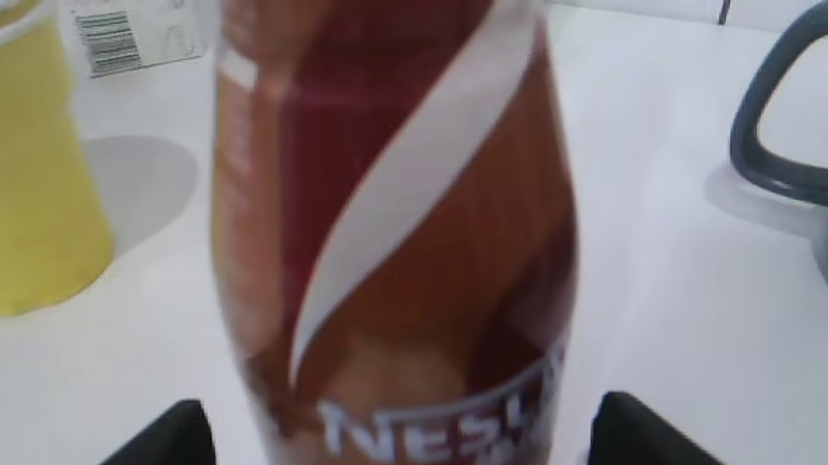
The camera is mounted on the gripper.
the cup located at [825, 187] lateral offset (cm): right: 11.9
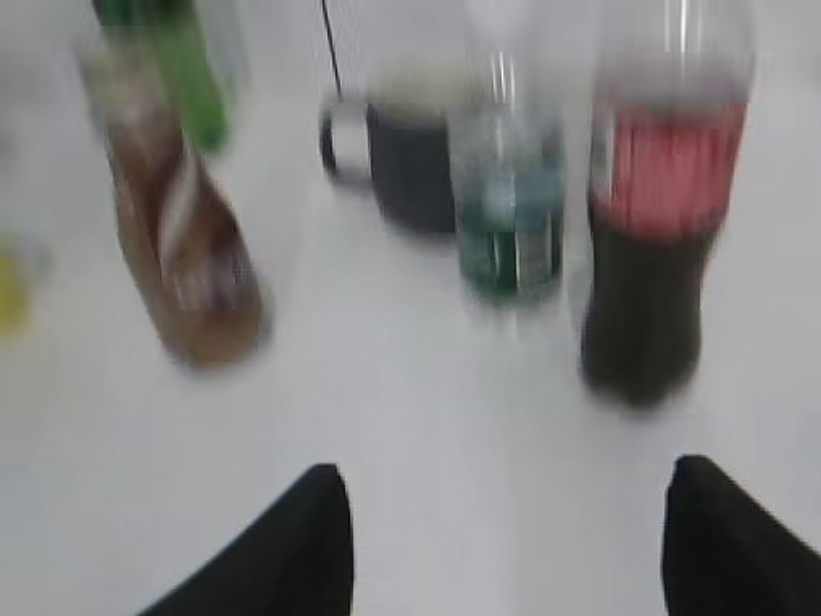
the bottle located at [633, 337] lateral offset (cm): right: 7.5
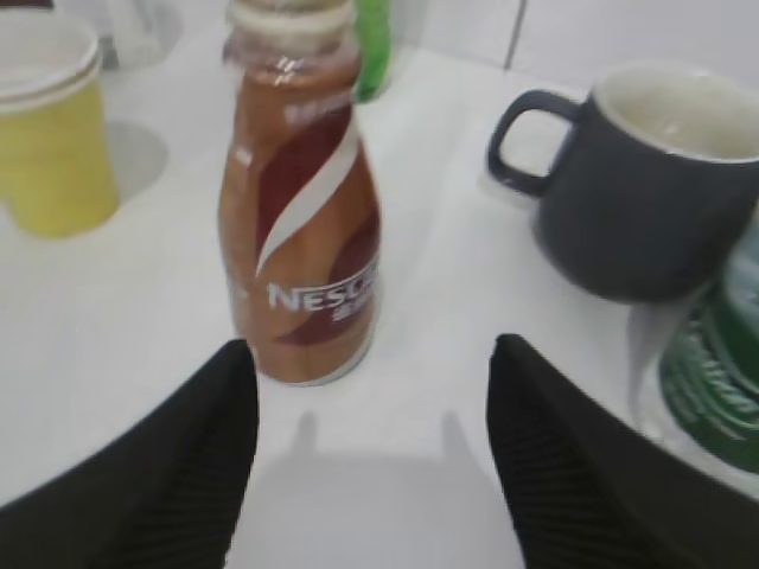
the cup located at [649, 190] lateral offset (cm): right: 9.9
